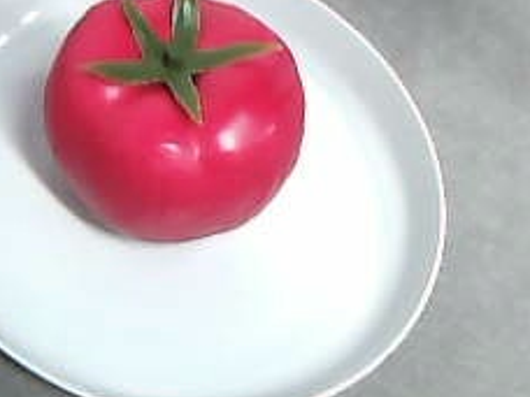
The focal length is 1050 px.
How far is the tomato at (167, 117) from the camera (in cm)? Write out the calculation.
Actual size ≈ 7.9 cm
Endpoints: (45, 117), (303, 117)
Size in the image = 303 − 45 = 258 px
Depth = focal length × actual size / size in the image = 1050 × 7.9 / 258 = 32.2 cm
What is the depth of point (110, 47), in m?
0.31
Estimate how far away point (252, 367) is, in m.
0.35
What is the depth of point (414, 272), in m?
0.38
